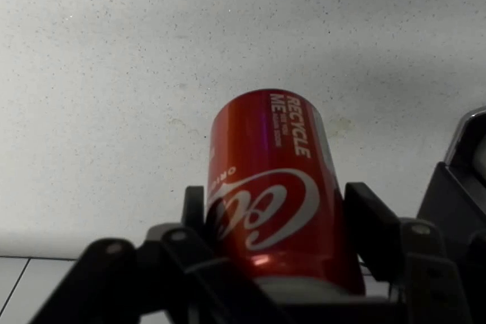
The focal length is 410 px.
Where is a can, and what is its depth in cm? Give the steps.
Location: (266, 138)
Edge pixels: (217, 216), (338, 184)
Size in the image = √((338 - 217)² + (216 - 184)²) = 125 px
Actual size ≈ 4.9 cm
Depth = focal length × actual size / size in the image = 410 × 4.9 / 125 = 16.1 cm
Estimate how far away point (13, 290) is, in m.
0.787
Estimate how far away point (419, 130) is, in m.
0.607
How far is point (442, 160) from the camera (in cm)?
63.2
